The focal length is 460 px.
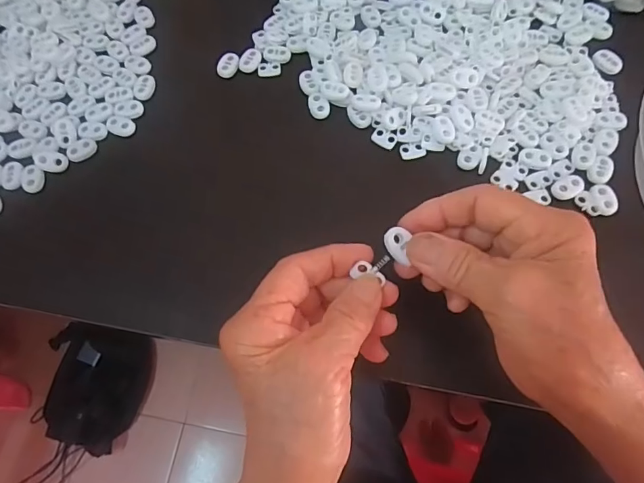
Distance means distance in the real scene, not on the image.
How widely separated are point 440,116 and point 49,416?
1.018 m

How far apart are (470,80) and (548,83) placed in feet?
0.196

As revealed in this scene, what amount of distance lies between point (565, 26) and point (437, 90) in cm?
12.9

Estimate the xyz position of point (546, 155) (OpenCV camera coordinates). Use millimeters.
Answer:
(161, -61, 333)

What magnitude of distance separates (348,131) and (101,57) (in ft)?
0.715

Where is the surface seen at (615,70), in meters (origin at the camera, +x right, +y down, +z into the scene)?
(0.229, -0.133, 0.362)

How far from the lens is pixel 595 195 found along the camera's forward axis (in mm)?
320

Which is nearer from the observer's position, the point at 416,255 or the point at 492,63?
the point at 416,255

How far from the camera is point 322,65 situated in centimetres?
36.6

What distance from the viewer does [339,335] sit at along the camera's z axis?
0.694 ft

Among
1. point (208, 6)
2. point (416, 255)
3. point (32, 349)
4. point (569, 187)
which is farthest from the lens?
point (32, 349)

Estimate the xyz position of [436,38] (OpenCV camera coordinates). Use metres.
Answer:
(0.091, -0.162, 0.368)

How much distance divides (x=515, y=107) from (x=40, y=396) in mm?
1152

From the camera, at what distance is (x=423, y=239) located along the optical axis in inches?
9.27

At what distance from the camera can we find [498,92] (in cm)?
35.4

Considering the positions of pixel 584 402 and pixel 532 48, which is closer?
pixel 584 402

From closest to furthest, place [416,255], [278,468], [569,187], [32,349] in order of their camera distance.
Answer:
[278,468]
[416,255]
[569,187]
[32,349]

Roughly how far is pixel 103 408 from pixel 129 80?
798 millimetres

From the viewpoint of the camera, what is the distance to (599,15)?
381 mm

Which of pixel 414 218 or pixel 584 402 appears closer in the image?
pixel 584 402

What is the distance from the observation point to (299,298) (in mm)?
224

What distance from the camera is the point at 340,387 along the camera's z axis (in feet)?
0.666

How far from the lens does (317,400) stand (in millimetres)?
196
